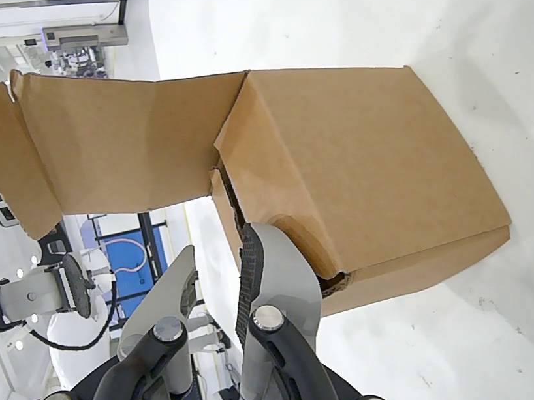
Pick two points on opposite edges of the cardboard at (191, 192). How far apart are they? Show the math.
Actual size ≈ 18.6 cm
Edge pixels: (2, 195), (493, 188)
Size in the image = √((493 − 2)² + (195 − 188)²) = 491 px
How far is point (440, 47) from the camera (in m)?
0.13
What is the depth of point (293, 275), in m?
0.10
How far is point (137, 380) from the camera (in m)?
0.08
